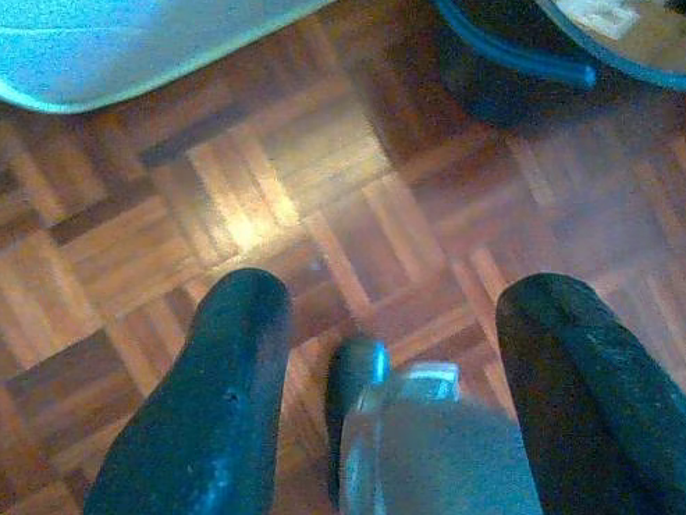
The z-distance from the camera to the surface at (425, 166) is 63.8 cm.
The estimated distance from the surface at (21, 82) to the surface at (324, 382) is 41.6 cm.
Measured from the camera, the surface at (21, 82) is 49.5 cm away.
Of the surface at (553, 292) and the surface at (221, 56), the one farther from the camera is the surface at (221, 56).
